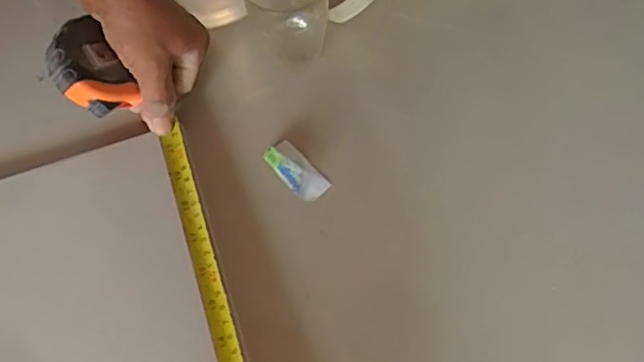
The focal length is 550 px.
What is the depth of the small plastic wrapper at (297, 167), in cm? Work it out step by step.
Edge pixels: (271, 147), (320, 197)
Physical span: about 5.4 cm
Span in pixels = sqrt((320 - 271)^2 + (197 - 147)^2) = 70 px
Distance from the camera = focal length * physical span / span in pixels = 550 * 5.4 / 70 = 42.4 cm
